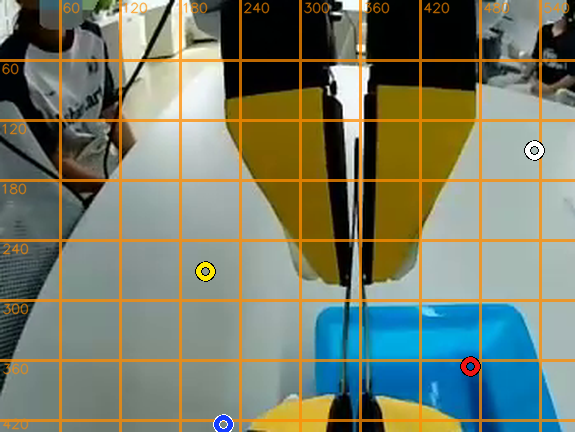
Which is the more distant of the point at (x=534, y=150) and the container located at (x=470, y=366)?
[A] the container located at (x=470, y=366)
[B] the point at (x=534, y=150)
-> B
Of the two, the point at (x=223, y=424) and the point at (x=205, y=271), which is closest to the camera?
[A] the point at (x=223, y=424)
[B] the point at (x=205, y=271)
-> A
